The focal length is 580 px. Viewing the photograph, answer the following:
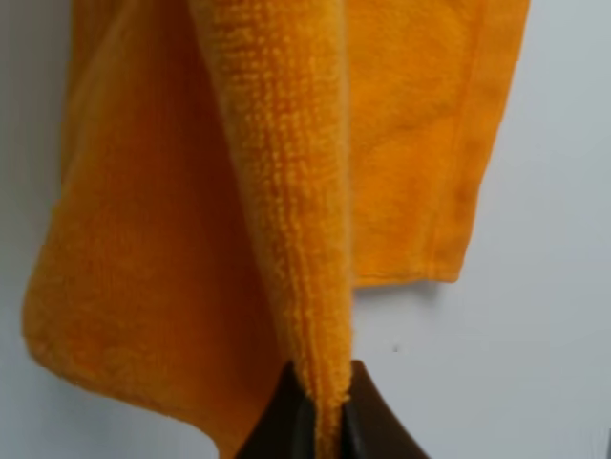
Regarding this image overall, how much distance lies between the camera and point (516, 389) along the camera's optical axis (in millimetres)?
384

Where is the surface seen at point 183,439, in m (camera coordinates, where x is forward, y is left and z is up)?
(0.287, 0.061, -0.102)

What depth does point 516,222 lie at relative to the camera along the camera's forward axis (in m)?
0.341

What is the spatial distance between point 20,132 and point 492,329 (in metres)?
0.279

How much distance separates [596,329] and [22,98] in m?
0.367

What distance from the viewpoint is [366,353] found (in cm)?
32.3

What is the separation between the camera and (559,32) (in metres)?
0.314

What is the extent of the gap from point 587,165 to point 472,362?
137 mm

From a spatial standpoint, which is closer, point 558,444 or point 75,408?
point 75,408

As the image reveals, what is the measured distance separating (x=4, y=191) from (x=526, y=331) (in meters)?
0.304

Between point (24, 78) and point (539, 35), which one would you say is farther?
point (539, 35)

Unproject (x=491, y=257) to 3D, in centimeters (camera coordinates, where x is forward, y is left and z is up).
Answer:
(34.0, -10.7, -1.5)

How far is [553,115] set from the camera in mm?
327

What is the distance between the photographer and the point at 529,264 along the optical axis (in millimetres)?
355

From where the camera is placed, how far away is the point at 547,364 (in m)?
0.388

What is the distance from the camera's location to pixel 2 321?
0.234 m

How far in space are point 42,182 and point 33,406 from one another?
0.097 m

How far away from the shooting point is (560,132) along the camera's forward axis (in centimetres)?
33.3

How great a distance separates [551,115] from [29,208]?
0.880 feet

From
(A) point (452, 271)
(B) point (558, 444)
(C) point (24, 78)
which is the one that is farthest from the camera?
(B) point (558, 444)

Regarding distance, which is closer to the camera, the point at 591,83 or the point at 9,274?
the point at 9,274

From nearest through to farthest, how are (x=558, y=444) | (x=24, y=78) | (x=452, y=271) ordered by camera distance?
(x=24, y=78)
(x=452, y=271)
(x=558, y=444)

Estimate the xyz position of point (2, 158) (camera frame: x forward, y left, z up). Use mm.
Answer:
(218, 113, 27)
